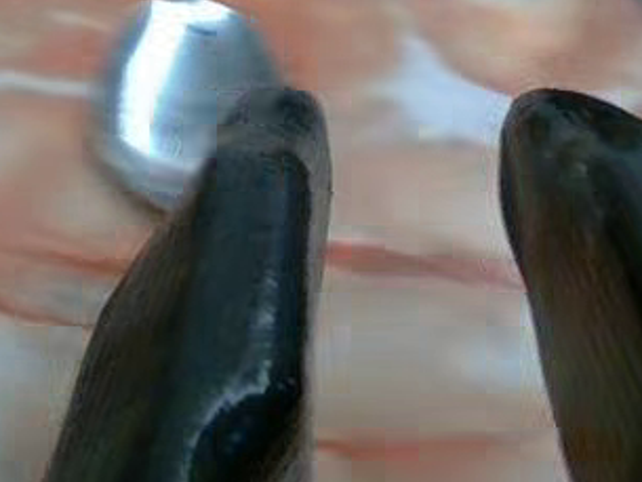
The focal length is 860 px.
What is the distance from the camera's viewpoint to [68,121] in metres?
0.193

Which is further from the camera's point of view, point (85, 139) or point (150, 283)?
point (85, 139)

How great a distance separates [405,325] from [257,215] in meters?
0.090

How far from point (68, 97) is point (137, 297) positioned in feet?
0.468

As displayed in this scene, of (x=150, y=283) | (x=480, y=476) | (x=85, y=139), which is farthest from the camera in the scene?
(x=85, y=139)

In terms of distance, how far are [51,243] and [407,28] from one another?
109 millimetres

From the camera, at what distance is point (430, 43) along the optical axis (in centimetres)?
21.8

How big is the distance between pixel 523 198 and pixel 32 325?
96 millimetres

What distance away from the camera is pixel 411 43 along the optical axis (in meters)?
0.218

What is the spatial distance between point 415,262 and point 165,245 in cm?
9.9

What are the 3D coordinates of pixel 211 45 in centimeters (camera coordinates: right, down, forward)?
(-2.4, -4.2, 18.1)

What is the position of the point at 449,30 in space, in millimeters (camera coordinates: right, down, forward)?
(34, -55, 222)

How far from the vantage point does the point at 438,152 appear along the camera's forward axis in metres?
0.189

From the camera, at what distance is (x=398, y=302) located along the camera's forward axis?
0.524 ft

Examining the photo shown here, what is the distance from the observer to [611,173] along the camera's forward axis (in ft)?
0.241

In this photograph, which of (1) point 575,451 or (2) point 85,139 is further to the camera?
(2) point 85,139

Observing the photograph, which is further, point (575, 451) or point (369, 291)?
point (369, 291)

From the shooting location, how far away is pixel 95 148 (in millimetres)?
187

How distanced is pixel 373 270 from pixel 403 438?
36 millimetres

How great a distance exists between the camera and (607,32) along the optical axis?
0.223m

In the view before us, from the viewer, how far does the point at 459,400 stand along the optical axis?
146mm

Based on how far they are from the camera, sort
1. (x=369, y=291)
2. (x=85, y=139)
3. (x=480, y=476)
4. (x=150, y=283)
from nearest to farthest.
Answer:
1. (x=150, y=283)
2. (x=480, y=476)
3. (x=369, y=291)
4. (x=85, y=139)

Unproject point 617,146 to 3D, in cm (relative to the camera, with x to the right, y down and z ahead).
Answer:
(2.7, -0.9, 7.8)
